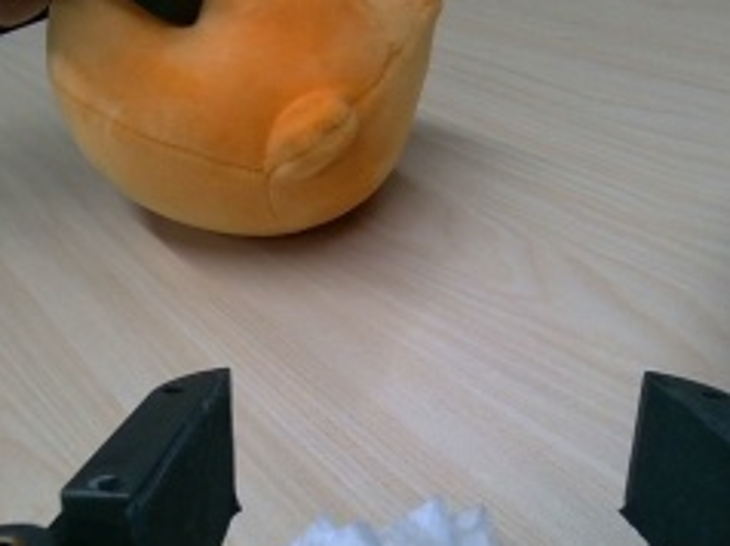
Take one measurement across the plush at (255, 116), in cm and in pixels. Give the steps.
Physical span ≈ 12.7 cm
Opposite edges: (62, 116), (412, 116)
Span in the image = 412 - 62 = 350 px
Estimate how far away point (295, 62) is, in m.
0.211
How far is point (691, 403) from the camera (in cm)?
8.6
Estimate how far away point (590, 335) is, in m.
0.209
